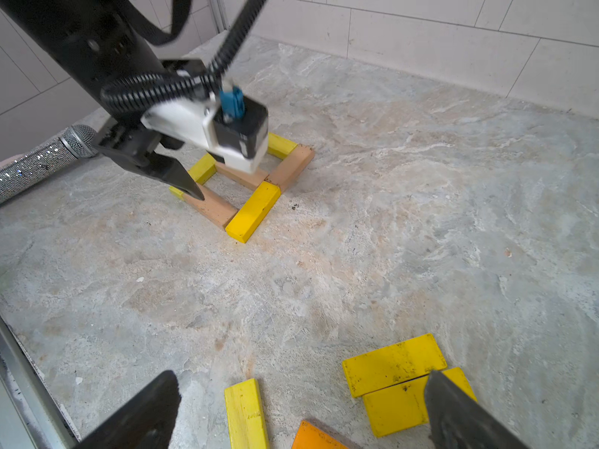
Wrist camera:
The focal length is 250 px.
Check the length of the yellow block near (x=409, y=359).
91 mm.
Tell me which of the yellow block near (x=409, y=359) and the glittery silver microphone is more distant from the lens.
The glittery silver microphone.
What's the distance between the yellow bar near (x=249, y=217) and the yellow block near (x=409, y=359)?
237 mm.
